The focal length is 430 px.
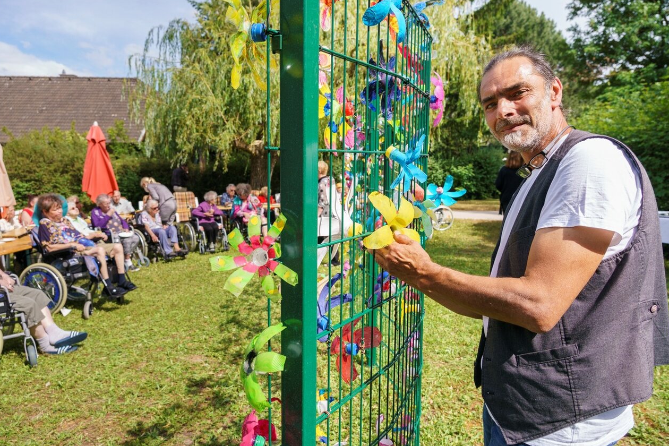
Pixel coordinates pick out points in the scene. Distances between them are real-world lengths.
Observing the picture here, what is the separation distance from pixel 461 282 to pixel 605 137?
0.46 m

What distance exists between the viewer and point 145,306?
5.04m

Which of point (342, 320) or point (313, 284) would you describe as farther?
point (342, 320)

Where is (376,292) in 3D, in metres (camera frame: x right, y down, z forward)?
(0.15, 0.25, 1.54)

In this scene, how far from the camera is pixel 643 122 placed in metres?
7.36

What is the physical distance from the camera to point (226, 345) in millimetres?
3882

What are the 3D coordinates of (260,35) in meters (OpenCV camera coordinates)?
(-0.16, -0.42, 0.96)

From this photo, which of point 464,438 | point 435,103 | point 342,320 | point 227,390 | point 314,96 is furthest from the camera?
point 227,390

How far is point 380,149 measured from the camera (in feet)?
6.36

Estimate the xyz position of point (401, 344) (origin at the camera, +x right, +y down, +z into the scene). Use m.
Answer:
(0.27, 0.49, 1.74)

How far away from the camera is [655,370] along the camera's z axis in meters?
3.41

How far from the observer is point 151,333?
166 inches

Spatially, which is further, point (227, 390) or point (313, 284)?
point (227, 390)

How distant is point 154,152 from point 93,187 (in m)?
4.07

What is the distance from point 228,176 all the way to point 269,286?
13.8 meters

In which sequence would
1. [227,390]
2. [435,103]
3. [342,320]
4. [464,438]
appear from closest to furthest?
[342,320]
[435,103]
[464,438]
[227,390]

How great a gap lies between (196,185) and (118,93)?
412 inches

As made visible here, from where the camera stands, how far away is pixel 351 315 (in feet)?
4.31

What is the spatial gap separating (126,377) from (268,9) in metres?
3.26

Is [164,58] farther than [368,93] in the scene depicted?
Yes

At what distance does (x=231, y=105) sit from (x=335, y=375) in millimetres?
7592

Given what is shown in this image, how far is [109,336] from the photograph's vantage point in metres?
4.16

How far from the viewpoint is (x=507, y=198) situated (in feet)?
21.1
